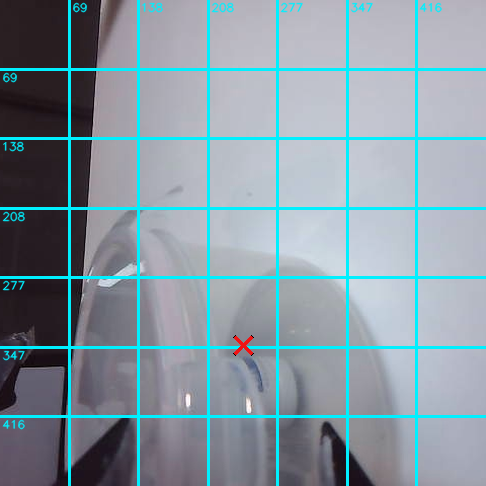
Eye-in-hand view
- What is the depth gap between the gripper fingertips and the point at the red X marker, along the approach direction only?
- It's 12.8 cm.
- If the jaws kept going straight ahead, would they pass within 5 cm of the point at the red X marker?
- no
